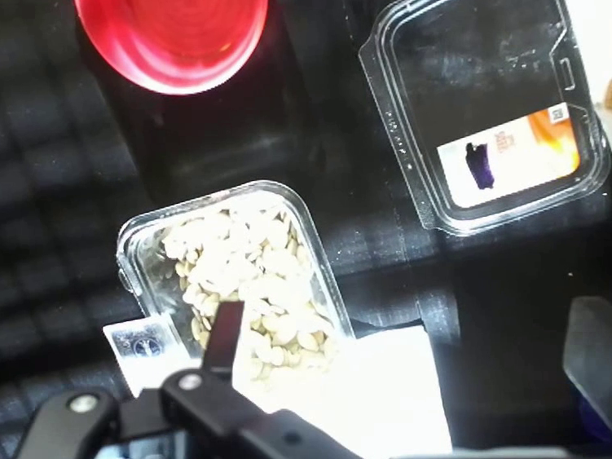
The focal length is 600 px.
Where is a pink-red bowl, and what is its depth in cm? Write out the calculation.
Location: (170, 7)
Endpoints: (82, 24), (263, 24)
Apparent size = 263 - 82 = 181 px
Real size ~ 11.7 cm
Distance = focal length * real size / apparent size = 600 * 11.7 / 181 = 38.8 cm
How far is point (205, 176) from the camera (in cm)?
46.7
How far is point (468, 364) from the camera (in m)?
0.52
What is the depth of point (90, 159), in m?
0.47
